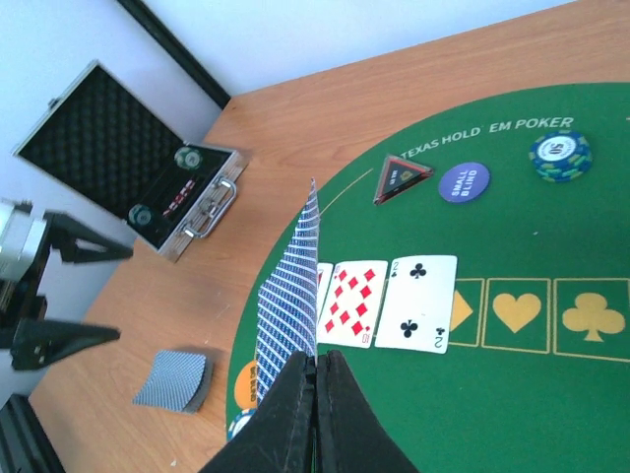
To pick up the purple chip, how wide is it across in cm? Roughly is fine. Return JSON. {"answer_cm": 5}
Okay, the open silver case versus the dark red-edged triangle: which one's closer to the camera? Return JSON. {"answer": "dark red-edged triangle"}
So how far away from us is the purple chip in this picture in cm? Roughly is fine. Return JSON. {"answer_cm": 36}
